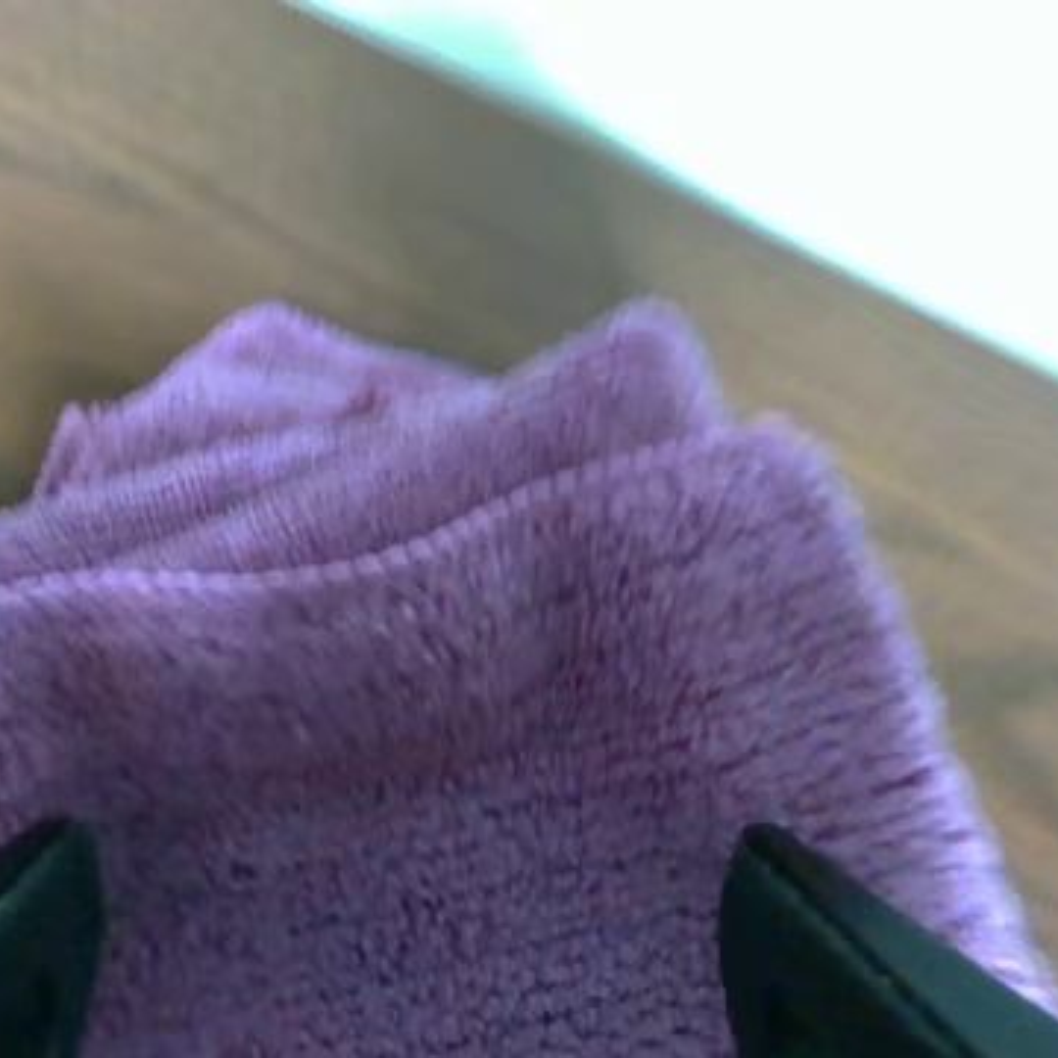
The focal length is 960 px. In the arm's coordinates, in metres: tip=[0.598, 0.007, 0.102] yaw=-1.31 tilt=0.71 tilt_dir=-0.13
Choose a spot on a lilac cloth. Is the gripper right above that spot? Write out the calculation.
Lilac cloth: at (415, 633)
Spot straight below the gripper: (313, 829)
Error right in the picture ≈ 0.010 m
Error up in the picture ≈ 0.025 m
Picture right, in the arm's axes = (cos(yaw), sin(yaw)) = (cos(-1.31), sin(-1.31)) = (0.258, -0.966)
Picture up, in the arm's axes = (-sin(yaw), cos(yaw)) = (0.966, 0.258)
Move = error right × picture right + error up × picture up = 0.010 × (0.258, -0.966) + 0.025 × (0.966, 0.258) = (0.027, -0.003) m
Goal = tip + move = (0.598, 0.007) + (0.027, -0.003) = (0.625, 0.004) m
Distance to move = √(0.027² + (-0.003)²) = 0.027 m
Lined up (within 0.02 m)? 0.027 ≥ 0.02, so no
